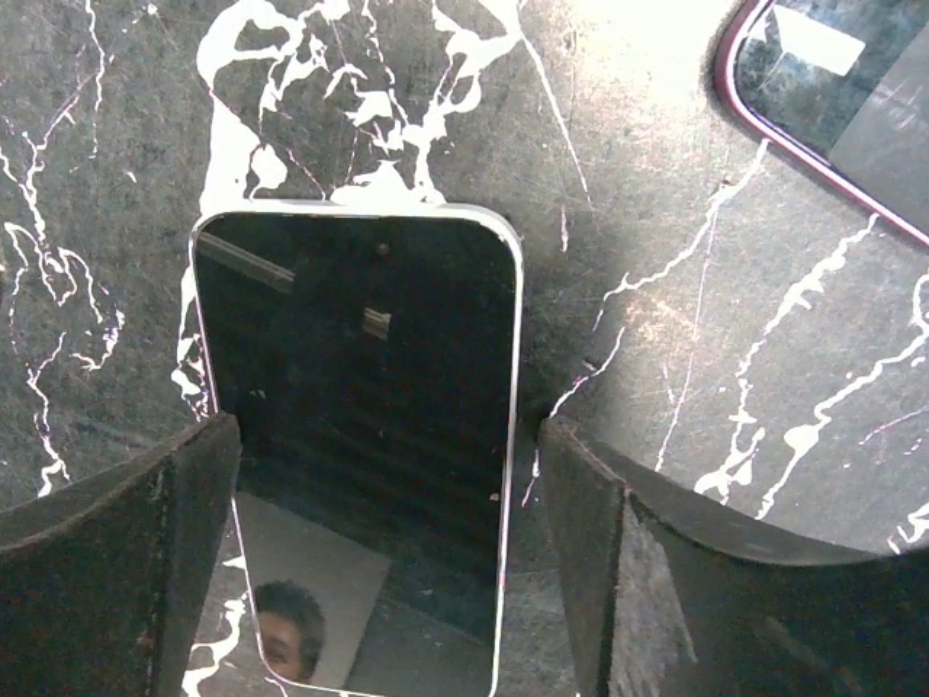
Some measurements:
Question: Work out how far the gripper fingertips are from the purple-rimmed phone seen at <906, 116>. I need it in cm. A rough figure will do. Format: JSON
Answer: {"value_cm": 12}

